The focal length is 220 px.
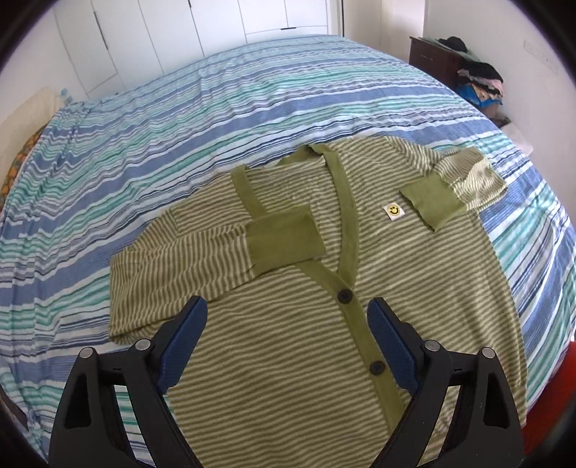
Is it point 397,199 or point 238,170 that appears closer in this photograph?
point 397,199

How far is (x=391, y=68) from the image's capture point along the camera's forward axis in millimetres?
554

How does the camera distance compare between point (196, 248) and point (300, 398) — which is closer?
point (300, 398)

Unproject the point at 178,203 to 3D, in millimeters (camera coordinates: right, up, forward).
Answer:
(-174, 55, 326)

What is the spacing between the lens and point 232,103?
0.47 m

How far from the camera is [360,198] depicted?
0.28m

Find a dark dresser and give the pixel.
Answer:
(432, 57)

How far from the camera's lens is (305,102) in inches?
16.99

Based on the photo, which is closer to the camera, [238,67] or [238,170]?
[238,170]

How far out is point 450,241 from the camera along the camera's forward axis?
23.2 centimetres

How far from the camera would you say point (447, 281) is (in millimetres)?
209

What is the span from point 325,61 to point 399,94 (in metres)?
0.34

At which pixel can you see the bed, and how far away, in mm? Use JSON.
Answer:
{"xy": [179, 143], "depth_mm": 425}

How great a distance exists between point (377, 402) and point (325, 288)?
13.6 centimetres

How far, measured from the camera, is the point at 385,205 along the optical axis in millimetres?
271

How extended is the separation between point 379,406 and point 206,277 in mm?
242

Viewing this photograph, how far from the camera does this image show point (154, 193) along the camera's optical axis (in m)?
0.35

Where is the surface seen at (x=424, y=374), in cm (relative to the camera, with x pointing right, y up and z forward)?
(4.8, -4.7, 5.5)

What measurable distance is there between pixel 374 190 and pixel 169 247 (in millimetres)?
297
